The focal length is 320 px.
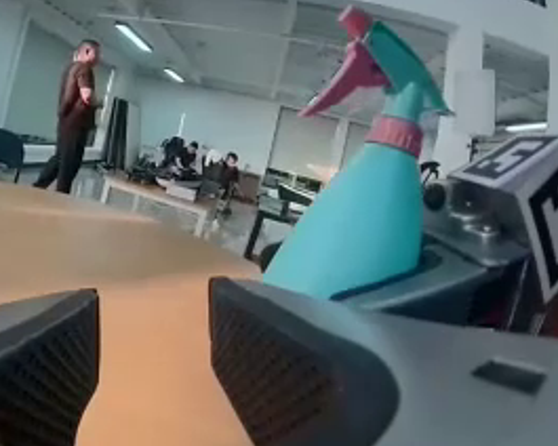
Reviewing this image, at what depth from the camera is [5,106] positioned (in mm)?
3023

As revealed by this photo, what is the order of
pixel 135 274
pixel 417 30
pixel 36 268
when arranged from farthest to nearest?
pixel 417 30
pixel 135 274
pixel 36 268

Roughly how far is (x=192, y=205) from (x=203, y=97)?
3.616 metres

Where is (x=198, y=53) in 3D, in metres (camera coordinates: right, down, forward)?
(-1.126, -2.668, 4.524)

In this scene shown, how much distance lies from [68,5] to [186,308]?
16.117 ft

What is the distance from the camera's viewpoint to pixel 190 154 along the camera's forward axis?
5494mm

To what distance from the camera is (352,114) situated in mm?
5707

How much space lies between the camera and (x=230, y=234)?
4.524 meters

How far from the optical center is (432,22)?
90.75 inches

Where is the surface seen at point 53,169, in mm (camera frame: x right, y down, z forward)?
(-1775, -363, 2118)

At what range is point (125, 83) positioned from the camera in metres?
5.114

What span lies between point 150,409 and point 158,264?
1.092 feet

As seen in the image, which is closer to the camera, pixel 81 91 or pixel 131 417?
pixel 131 417

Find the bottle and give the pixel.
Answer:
(367,203)

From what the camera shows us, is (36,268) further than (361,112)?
No

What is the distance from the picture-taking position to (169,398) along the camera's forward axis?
0.928 ft

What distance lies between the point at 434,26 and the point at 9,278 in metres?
3.061

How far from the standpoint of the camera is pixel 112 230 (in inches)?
24.70
